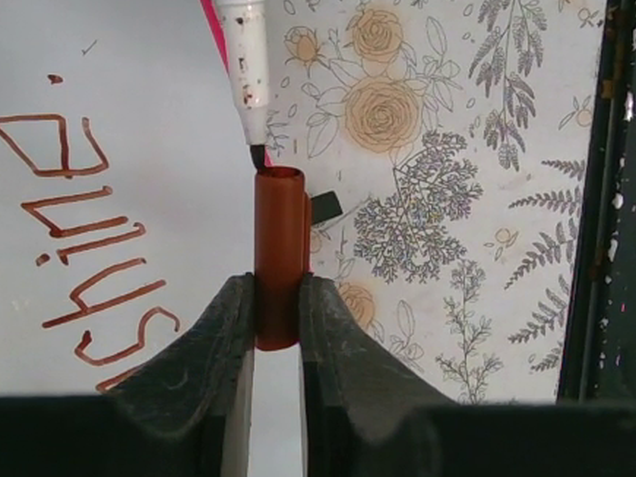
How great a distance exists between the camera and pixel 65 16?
256 millimetres

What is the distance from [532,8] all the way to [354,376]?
11.43 inches

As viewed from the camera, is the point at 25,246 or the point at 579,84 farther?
the point at 579,84

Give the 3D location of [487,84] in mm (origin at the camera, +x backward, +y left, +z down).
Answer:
(-326, -88, -80)

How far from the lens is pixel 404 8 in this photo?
12.77 inches

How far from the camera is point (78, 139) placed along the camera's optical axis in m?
0.252

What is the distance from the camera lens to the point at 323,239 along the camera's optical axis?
34.3 cm

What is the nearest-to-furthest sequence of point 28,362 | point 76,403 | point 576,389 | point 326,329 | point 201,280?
point 76,403
point 326,329
point 28,362
point 201,280
point 576,389

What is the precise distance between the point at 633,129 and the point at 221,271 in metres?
0.220

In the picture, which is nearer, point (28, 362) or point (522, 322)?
point (28, 362)

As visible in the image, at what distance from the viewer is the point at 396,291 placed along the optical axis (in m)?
0.344

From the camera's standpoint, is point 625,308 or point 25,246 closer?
point 25,246

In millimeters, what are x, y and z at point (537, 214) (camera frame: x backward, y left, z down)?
(-333, -115, -13)

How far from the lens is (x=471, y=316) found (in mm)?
343

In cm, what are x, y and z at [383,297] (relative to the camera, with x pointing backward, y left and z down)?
(-34.5, -3.5, 3.2)

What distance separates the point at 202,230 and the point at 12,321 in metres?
0.089

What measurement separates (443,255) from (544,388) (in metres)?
0.090

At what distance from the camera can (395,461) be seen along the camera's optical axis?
0.045 meters

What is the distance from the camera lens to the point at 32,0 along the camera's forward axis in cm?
24.8

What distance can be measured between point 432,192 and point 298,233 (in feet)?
0.693

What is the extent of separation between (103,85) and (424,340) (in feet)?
0.687

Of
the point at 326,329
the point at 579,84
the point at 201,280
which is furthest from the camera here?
the point at 579,84

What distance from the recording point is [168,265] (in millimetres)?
269
